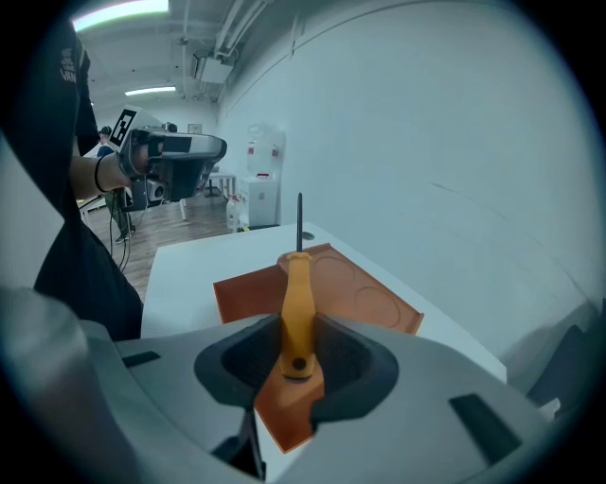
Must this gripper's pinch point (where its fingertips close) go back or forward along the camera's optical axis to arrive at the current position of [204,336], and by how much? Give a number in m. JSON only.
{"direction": "back", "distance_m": 0.044}

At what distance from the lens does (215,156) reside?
143 mm

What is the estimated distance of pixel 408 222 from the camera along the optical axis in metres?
0.524

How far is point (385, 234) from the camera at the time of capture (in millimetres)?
618

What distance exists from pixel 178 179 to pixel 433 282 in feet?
2.738

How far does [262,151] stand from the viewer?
107.4 cm

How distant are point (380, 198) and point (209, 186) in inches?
185.84

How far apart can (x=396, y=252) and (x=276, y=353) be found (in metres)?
0.679

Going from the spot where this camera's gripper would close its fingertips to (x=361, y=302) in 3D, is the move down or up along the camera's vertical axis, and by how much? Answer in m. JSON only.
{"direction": "down", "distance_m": 0.042}

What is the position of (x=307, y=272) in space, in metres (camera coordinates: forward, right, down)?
(0.108, 0.004, 0.022)

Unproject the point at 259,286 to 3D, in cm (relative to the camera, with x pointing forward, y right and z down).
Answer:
(24.9, -7.6, 7.9)

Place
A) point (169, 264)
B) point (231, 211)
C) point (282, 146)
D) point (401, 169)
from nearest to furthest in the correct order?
point (169, 264), point (401, 169), point (282, 146), point (231, 211)

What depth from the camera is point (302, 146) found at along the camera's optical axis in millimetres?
929

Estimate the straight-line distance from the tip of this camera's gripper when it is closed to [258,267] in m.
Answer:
0.281

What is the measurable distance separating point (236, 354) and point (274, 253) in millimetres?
367

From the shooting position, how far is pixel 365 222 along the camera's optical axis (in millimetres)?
688

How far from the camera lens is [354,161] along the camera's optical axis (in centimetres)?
65.7

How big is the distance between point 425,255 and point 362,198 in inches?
15.78

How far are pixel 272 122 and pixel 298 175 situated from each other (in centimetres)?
75.8

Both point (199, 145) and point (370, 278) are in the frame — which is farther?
point (370, 278)

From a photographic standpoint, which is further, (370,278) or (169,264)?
(169,264)

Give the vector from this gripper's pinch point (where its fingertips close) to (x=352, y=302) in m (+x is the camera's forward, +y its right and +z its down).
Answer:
(0.106, 0.089, 0.041)

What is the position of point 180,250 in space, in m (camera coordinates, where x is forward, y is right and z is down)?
(0.355, -0.365, 0.022)

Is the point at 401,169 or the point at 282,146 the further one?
the point at 282,146

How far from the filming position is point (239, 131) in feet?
6.170

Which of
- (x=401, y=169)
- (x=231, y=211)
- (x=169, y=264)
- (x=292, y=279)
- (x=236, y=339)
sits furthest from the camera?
(x=231, y=211)

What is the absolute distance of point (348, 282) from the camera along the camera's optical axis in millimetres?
248
